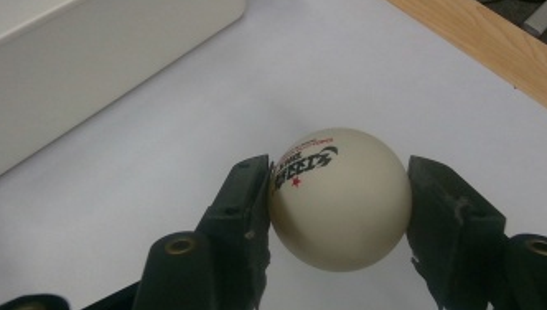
The range from the camera to the ball at (341, 198) is 0.08 m.
The depth at point (78, 101) is 0.26 m.
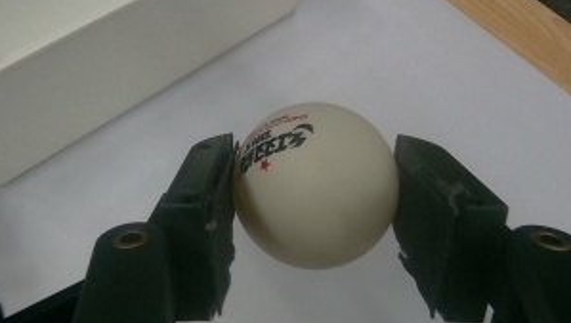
The range from the camera to the ball at (314, 182) is 0.08 m.
The depth at point (568, 215) is 0.29 m.
